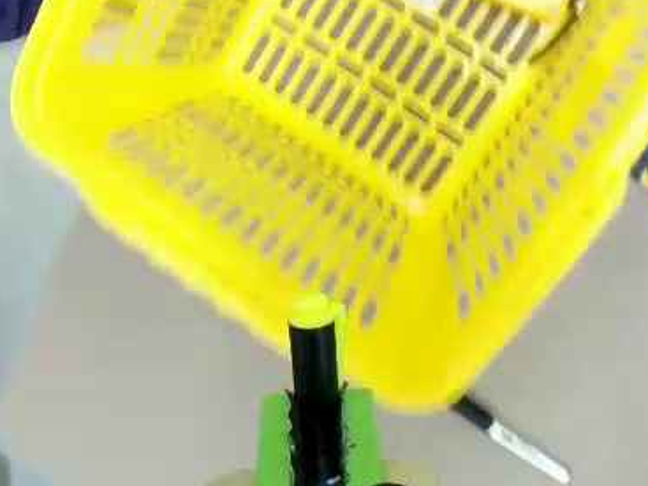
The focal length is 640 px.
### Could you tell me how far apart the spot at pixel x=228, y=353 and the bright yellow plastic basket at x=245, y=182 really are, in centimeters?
21.5 centimeters.

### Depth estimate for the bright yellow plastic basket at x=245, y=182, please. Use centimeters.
35.2 centimeters.

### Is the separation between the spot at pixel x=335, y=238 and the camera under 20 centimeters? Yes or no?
No.

